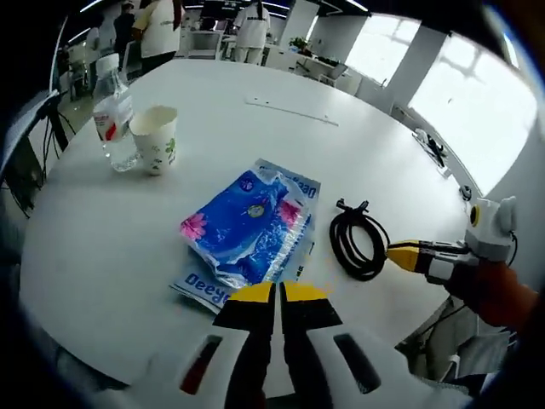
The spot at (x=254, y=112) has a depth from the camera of 39.3 centimeters.
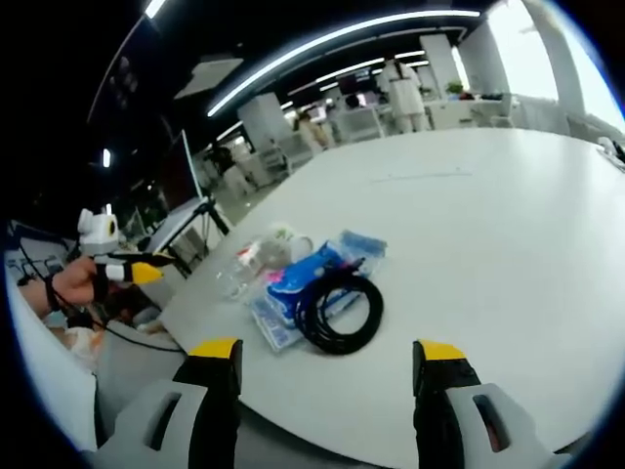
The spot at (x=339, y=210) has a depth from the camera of 47.8 centimeters.
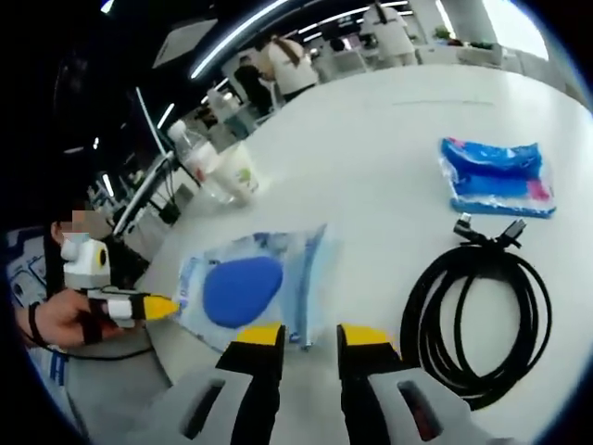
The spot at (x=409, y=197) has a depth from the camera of 16.3 centimeters.
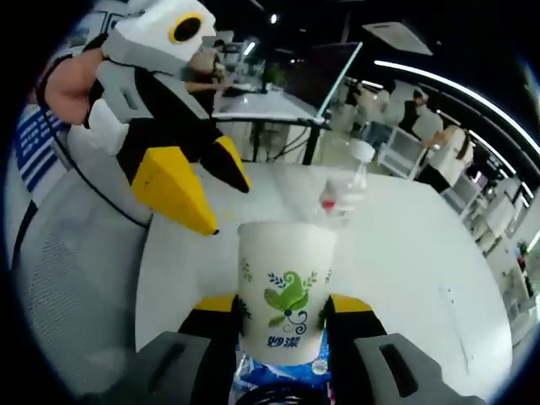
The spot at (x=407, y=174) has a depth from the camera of 167.7 centimeters.
